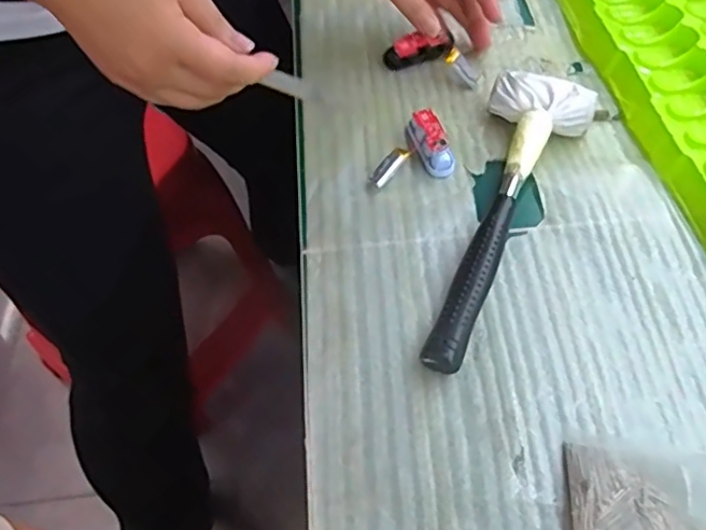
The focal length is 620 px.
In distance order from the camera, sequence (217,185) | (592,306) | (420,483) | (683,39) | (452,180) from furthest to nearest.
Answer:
(217,185) → (683,39) → (452,180) → (592,306) → (420,483)

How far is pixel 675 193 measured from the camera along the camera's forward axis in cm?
43.2

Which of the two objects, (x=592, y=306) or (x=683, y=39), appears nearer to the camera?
(x=592, y=306)

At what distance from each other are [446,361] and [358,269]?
9.2cm

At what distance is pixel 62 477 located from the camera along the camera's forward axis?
1274mm

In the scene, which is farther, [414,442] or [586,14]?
[586,14]

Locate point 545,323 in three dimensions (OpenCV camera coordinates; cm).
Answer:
(12.2, 3.7, 38.8)

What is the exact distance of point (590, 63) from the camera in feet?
1.716

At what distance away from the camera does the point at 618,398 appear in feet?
1.167

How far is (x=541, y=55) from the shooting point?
1.754 feet

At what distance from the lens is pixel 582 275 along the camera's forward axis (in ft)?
1.335

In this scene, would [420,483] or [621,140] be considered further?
[621,140]

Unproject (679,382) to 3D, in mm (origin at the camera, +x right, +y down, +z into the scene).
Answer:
(195, 71, 360)

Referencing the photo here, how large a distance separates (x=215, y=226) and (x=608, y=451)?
83.4cm

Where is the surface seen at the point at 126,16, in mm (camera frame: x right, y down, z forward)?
(-121, -133, 345)

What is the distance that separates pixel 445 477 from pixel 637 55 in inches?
15.08

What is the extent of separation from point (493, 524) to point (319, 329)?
15.4 centimetres

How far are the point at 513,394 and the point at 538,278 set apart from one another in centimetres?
8.7

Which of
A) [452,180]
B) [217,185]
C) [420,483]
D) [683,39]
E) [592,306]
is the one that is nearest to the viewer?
[420,483]

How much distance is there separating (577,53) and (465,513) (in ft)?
1.319

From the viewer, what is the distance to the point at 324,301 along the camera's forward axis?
409 mm

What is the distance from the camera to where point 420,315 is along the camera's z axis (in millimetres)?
395

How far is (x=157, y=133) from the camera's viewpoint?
809 millimetres
